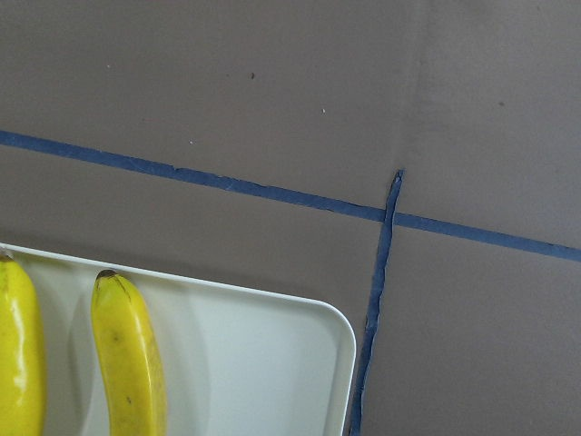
- Give me the range from the camera to the spot at pixel (314, 170).
A) 0.171 m
B) 0.622 m
C) 0.326 m
D) 1.189 m
- C)
- I need the actual distance from the spot at pixel (314, 170) to the spot at pixel (422, 371), not the on-screen one.
A) 0.327 m
B) 0.175 m
- B)
- Report the point-to-point distance between the spot at pixel (277, 333) and the spot at pixel (440, 34).
A) 0.273 m
B) 1.026 m
C) 0.424 m
D) 0.660 m
- A)
- What's the spatial distance between the spot at pixel (442, 313) and the spot at pixel (576, 343)?
A) 0.217 m
B) 0.117 m
- B)
